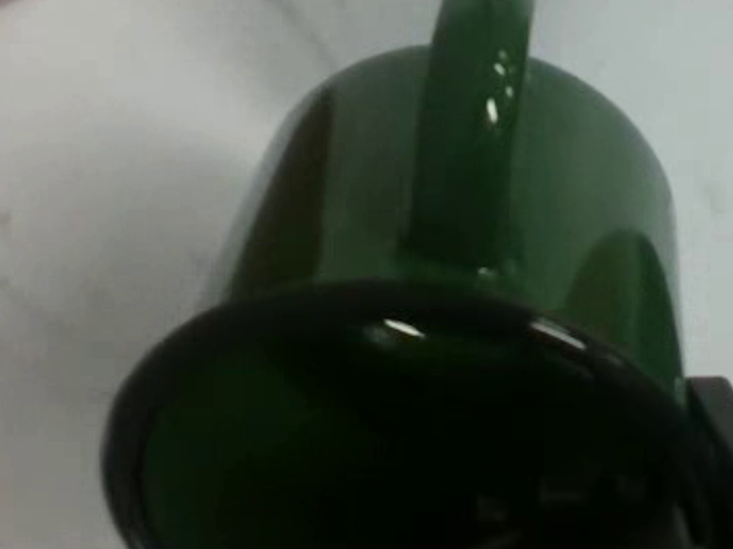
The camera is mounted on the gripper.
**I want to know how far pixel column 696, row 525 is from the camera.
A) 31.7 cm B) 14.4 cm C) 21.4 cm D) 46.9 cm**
B)

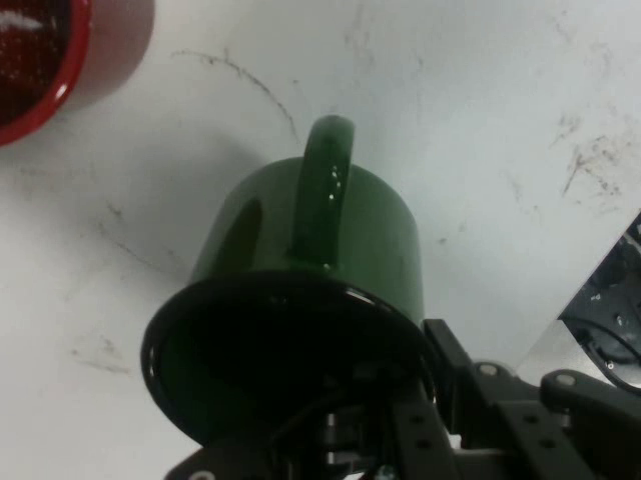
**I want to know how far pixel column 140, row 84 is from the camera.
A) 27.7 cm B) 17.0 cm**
A)

